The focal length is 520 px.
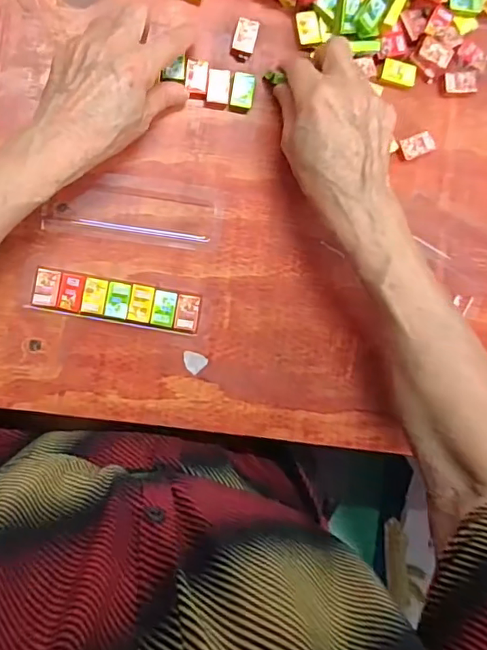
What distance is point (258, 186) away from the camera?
0.390 meters

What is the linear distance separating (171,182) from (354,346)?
18.6 centimetres

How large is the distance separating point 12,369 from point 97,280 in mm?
89

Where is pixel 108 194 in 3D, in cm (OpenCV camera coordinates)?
(-10.0, -9.8, 36.1)

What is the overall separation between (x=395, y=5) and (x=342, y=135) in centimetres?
13.7

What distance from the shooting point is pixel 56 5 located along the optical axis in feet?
1.081

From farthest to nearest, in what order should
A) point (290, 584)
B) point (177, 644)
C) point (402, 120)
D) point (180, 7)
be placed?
1. point (402, 120)
2. point (180, 7)
3. point (290, 584)
4. point (177, 644)

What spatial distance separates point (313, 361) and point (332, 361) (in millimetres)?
14

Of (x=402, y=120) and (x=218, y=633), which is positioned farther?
(x=402, y=120)

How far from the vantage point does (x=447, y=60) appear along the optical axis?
0.398 metres

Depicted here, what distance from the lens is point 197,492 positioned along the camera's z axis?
0.365 metres

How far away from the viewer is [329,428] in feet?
1.410

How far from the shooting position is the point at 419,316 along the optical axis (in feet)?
1.149

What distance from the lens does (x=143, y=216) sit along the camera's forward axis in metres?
0.369

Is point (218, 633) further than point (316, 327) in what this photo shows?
No

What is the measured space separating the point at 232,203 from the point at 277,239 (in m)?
0.044

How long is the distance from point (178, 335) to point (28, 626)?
0.196m

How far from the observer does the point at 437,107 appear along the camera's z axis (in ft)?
1.367

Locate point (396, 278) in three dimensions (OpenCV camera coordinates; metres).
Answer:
(0.093, -0.034, 0.348)

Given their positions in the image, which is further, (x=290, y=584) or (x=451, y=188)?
(x=451, y=188)

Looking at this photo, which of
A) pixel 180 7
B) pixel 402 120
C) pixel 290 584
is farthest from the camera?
pixel 402 120

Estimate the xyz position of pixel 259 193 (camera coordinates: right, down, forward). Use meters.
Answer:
(0.010, -0.103, 0.392)

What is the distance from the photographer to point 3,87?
1.077ft
